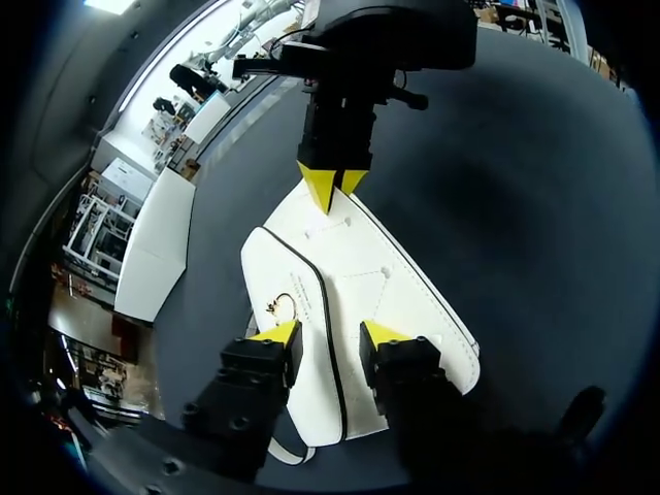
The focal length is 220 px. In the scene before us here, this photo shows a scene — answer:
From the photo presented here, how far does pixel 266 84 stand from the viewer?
0.890m

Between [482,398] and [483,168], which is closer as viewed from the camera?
[482,398]

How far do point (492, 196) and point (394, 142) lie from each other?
0.458ft

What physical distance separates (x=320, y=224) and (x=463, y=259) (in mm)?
124

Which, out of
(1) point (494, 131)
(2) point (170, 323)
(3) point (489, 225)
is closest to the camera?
(3) point (489, 225)

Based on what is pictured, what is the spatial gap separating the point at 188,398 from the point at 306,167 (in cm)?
44.2

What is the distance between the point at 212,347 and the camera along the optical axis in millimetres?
278

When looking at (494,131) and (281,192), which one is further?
(281,192)

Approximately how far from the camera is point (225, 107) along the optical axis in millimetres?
1102

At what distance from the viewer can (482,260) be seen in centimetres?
14.5

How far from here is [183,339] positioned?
339mm

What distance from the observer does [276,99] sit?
59.7 cm

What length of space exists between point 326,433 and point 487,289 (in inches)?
6.50

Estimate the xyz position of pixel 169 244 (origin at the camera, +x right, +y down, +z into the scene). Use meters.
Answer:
(-0.384, -0.002, 0.423)

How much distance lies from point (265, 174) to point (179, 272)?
0.312 metres

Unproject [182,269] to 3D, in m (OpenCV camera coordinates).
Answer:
(-0.347, 0.056, 0.427)

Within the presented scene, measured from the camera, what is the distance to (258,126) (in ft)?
1.815

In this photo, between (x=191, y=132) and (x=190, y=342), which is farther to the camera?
(x=191, y=132)

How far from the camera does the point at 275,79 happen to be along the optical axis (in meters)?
0.873

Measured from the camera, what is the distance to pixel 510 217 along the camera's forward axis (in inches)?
5.53

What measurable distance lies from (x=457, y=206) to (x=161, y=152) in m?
6.445

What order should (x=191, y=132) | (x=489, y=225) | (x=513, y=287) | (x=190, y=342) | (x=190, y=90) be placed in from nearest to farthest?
(x=513, y=287), (x=489, y=225), (x=190, y=342), (x=191, y=132), (x=190, y=90)

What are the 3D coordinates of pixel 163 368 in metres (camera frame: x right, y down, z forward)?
(-0.416, 0.308, 0.361)
